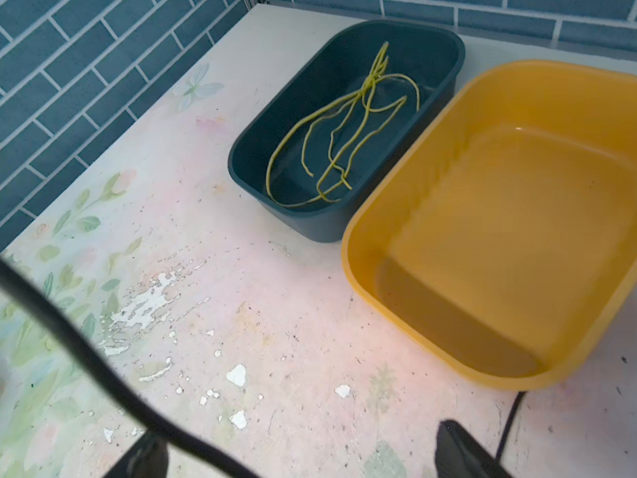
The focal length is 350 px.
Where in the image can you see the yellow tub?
(543, 240)

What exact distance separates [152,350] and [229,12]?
654 mm

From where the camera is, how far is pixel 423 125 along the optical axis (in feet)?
1.08

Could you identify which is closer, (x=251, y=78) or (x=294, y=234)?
(x=294, y=234)

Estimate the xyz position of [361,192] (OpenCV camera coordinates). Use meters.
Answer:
(0.036, -0.036, 0.300)

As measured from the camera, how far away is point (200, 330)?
13.82 inches

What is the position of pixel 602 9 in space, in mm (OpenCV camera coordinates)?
(287, -219, 376)

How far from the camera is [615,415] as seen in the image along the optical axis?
0.752 feet

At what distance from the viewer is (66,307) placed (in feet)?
1.41

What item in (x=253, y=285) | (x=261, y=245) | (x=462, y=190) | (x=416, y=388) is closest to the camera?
(x=416, y=388)

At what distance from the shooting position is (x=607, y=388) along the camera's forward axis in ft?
0.78

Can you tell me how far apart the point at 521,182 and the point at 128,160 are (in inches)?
21.66

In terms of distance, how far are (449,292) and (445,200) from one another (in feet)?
0.28

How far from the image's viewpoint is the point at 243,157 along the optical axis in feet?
1.25

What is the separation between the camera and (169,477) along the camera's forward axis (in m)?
0.29

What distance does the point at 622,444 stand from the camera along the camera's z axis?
8.74 inches

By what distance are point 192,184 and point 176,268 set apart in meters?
0.12

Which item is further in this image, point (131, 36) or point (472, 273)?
point (131, 36)
